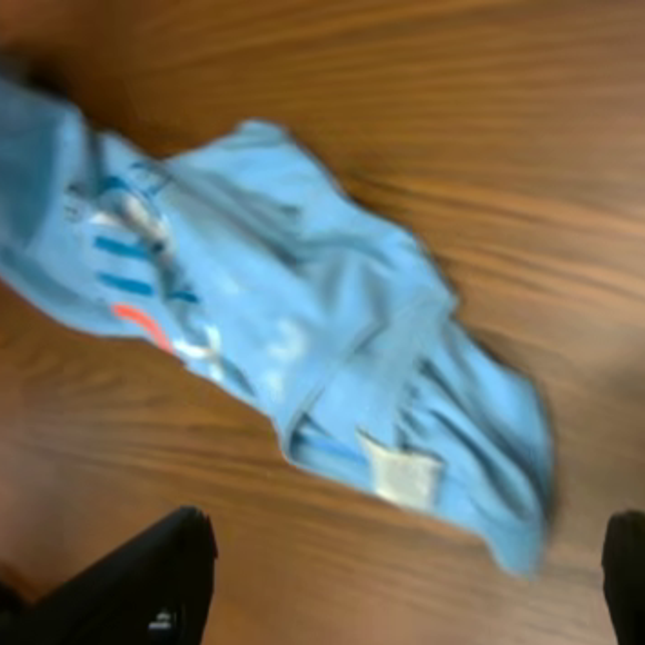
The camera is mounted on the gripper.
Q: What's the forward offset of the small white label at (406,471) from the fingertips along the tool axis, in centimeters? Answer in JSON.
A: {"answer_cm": 17.1}
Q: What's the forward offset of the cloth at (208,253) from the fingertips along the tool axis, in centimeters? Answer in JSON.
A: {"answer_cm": 23.7}
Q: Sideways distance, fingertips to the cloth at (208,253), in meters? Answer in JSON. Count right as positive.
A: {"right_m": -0.111}
